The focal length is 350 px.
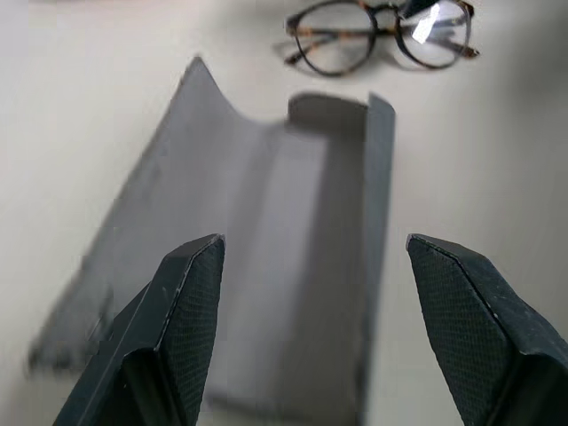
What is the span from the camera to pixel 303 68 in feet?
0.736

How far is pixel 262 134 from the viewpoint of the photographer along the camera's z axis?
200mm

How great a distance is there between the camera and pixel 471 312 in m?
0.068

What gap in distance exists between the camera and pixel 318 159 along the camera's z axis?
7.45 inches

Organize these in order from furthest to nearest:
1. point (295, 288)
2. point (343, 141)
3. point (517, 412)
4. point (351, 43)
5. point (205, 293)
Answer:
point (351, 43) → point (343, 141) → point (295, 288) → point (205, 293) → point (517, 412)

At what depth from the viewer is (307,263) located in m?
0.161

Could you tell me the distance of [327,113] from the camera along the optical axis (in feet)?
0.654

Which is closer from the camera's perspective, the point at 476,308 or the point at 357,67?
the point at 476,308

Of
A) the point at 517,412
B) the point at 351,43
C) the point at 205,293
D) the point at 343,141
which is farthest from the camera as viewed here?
the point at 351,43

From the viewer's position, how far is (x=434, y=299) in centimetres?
8.7

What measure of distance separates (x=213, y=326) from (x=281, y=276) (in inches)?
2.79

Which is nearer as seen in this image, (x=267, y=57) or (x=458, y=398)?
(x=458, y=398)

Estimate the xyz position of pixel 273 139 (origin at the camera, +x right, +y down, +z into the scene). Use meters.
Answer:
(-0.005, -0.042, 0.198)

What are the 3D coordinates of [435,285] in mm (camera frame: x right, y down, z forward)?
(38, 18, 86)

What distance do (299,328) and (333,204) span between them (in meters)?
0.063

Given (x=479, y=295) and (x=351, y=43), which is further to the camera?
(x=351, y=43)

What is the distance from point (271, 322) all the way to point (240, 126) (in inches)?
4.47

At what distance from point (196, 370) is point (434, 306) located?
0.192ft

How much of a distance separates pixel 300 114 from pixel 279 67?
0.047m

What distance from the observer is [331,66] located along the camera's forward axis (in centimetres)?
22.4

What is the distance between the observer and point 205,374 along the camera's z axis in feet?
0.259

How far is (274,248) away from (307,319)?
0.121ft

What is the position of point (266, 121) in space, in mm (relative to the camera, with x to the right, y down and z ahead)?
(-10, -54, 205)
